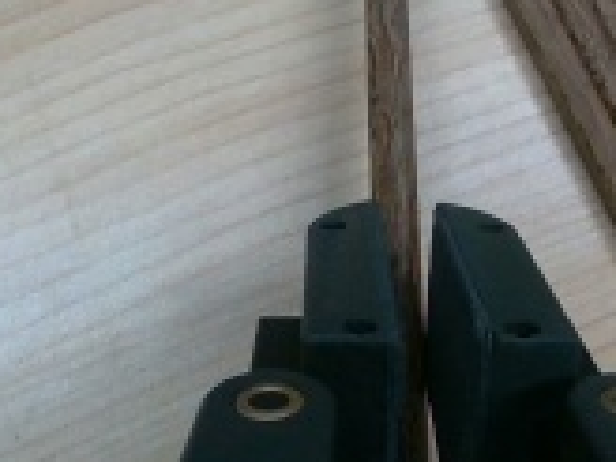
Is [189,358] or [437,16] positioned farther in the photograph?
[437,16]

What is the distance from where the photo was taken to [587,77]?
0.152 metres

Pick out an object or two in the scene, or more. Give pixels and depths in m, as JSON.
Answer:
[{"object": "single chopstick", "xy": [392, 80], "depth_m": 0.116}]

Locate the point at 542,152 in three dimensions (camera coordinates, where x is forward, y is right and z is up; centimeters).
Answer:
(15.0, 4.3, 1.5)

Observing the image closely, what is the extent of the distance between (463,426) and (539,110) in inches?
3.41

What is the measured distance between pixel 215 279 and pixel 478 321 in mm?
66

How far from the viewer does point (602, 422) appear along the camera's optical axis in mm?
70

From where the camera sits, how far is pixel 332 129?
15.0cm

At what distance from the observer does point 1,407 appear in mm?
129

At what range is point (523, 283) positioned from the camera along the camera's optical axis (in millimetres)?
87

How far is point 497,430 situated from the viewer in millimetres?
79

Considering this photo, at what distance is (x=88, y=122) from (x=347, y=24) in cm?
5.3

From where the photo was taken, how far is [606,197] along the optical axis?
0.144m

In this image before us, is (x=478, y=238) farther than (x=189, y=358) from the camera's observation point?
No

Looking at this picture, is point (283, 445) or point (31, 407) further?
point (31, 407)

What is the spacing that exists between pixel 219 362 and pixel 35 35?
7.3 centimetres

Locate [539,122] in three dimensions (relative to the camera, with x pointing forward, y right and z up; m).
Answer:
(0.152, 0.043, 0.020)

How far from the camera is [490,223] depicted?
0.102m
